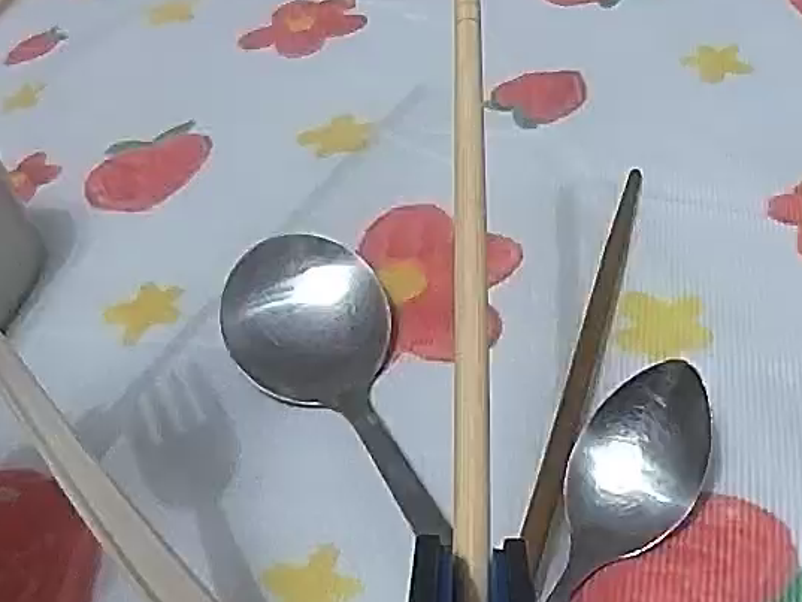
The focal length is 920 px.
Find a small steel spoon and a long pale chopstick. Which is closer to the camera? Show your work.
Small steel spoon: at (636, 471), depth ~ 18.2 cm
Long pale chopstick: at (471, 302), depth ~ 15.1 cm
Comparison: 15.1 < 18.2
Answer: long pale chopstick
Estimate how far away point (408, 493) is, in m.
0.20
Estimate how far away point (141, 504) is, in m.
0.21
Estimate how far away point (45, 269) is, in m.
0.29
